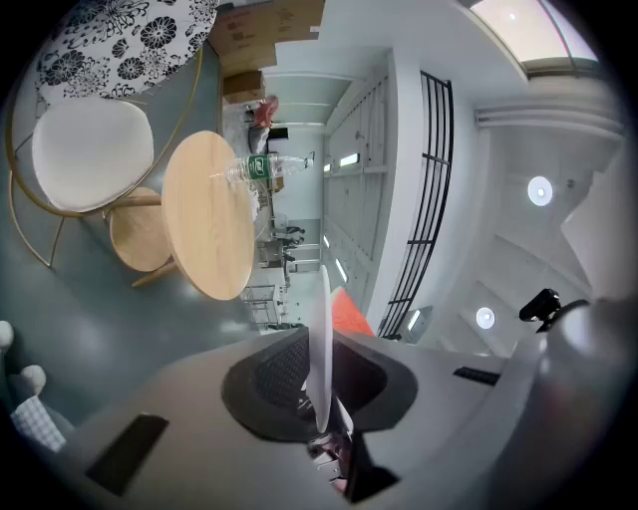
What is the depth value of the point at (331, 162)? Approximately 16.2 ft.
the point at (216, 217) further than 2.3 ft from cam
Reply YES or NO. NO
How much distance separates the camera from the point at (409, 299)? 10.3 ft from the camera.
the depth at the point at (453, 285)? I'd estimate 10.2 ft.
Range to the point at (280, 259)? Its depth is about 15.1 ft.
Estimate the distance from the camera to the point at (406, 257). It's about 8.4 ft away.
